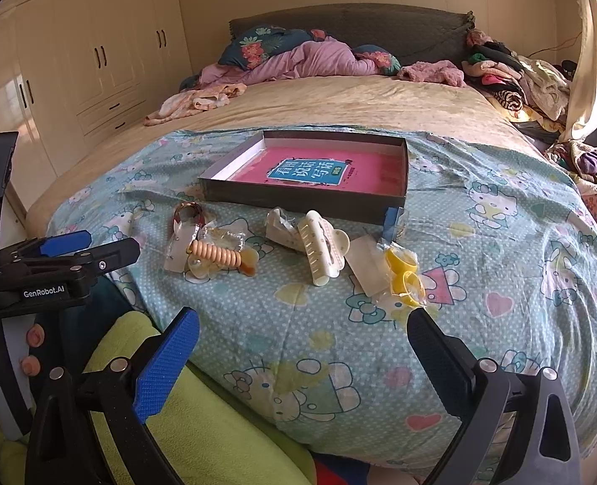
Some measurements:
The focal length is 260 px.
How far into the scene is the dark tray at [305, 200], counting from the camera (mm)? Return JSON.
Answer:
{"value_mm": 326}
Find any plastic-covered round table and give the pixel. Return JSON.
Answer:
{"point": null}
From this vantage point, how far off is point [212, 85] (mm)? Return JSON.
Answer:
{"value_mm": 1354}
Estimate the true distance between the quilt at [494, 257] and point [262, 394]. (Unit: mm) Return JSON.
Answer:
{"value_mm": 299}
